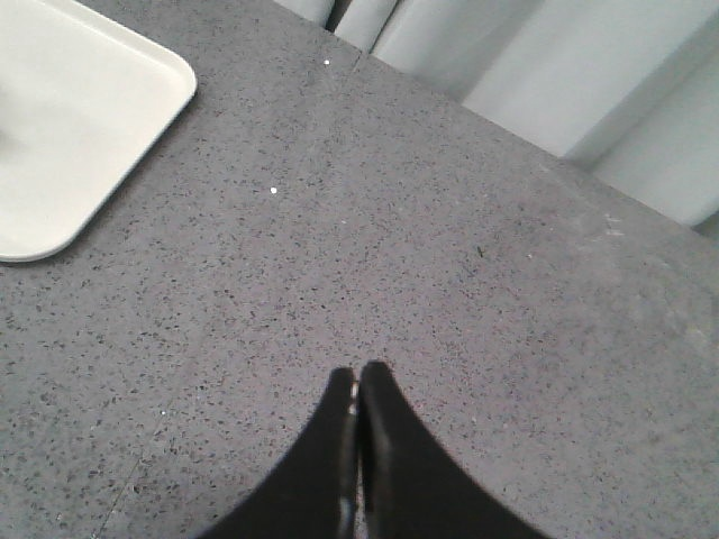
Which sits in front relative to the camera, the point at (x=352, y=71) or the point at (x=257, y=219)? Tell me briefly. The closer one is the point at (x=257, y=219).
ok so the point at (x=433, y=392) and the point at (x=175, y=425), which one is further away from the camera in this shot
Tell me briefly. I think the point at (x=433, y=392).
What's the depth of the point at (x=125, y=432) in this frame? Roughly is fine. Tell me briefly. The point at (x=125, y=432) sits about 28 cm away.
What depth would a depth sensor at the camera report for the point at (x=137, y=127)? Roughly is fine. Tell me briefly. Estimated at 39 cm.
Report the point-to-point distance between the point at (x=257, y=219) and the point at (x=433, y=392). Roughly is fine. Tell me briefly. I get 17 cm.
